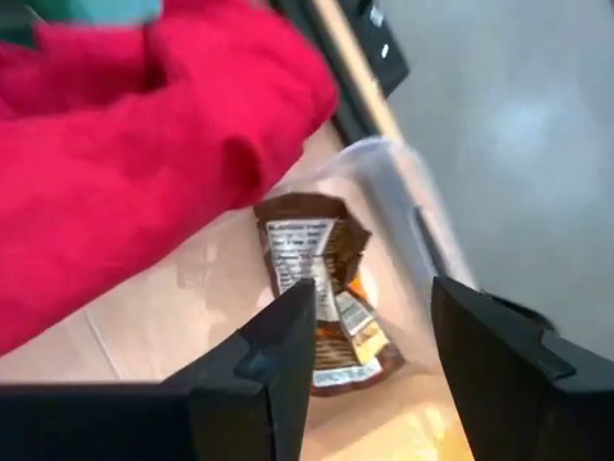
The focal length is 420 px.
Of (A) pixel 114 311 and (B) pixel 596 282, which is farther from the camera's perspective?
(B) pixel 596 282

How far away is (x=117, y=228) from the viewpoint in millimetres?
151

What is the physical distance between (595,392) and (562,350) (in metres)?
0.018

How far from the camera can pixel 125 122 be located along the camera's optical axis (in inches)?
6.35

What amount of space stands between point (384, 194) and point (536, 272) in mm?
1212

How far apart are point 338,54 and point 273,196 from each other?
9.5 centimetres

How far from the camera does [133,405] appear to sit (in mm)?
36

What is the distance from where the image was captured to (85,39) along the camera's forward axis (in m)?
0.177

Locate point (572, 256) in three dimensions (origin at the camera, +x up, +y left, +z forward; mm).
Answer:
(-82, -830, 1246)

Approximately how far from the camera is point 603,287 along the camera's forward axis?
4.177 feet

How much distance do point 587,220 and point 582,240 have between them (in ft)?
0.205

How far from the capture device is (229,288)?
253 millimetres

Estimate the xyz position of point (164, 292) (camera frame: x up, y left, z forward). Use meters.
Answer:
(-0.036, 0.083, 0.247)

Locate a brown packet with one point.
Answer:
(321, 288)

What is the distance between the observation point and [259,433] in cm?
6.0

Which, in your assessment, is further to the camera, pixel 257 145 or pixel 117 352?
pixel 117 352

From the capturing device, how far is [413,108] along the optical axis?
3.715 ft

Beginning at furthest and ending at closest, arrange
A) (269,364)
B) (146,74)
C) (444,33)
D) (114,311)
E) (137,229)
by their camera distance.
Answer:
(444,33), (114,311), (146,74), (137,229), (269,364)
